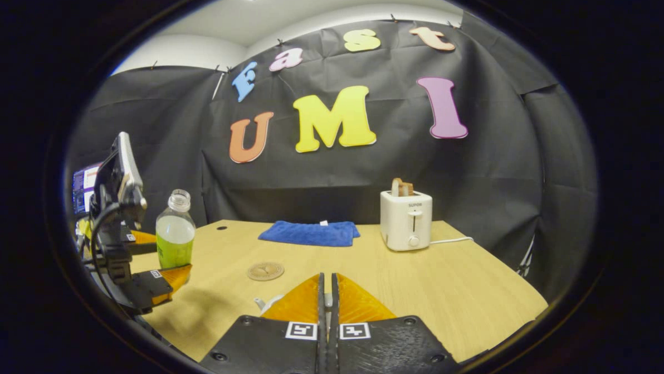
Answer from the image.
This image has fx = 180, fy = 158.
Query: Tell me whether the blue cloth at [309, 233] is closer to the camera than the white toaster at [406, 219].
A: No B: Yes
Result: A: No
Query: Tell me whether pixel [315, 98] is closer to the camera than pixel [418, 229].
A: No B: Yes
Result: A: No
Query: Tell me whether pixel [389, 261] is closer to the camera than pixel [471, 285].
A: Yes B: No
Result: B: No
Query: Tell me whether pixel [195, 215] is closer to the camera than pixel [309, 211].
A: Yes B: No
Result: B: No
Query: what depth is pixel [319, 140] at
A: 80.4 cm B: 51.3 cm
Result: A: 80.4 cm
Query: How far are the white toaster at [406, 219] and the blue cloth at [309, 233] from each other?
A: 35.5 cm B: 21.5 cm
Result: A: 35.5 cm
